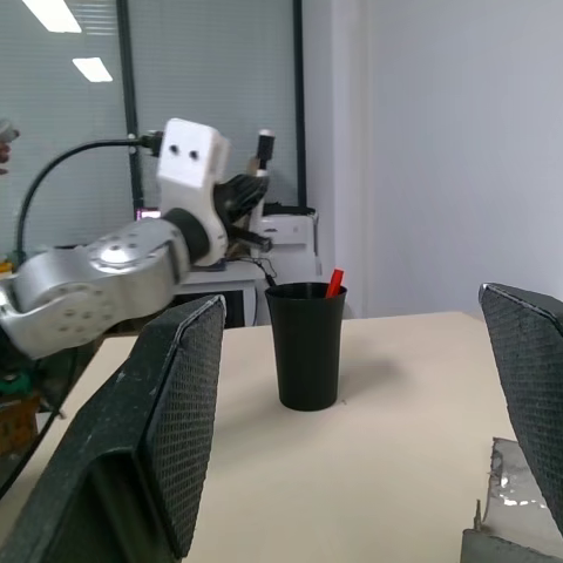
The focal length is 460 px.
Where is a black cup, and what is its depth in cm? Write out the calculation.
Position in the image: (316, 357)
Endpoints: (306, 283), (306, 411)
Span in pixels = 411 − 283 = 128 px
Physical span ≈ 13.1 cm
Depth = focal length × physical span ÷ span in pixels = 460 × 13.1 ÷ 128 = 47.1 cm
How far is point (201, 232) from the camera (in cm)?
36.3
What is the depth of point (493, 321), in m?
0.098
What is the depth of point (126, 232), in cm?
33.5
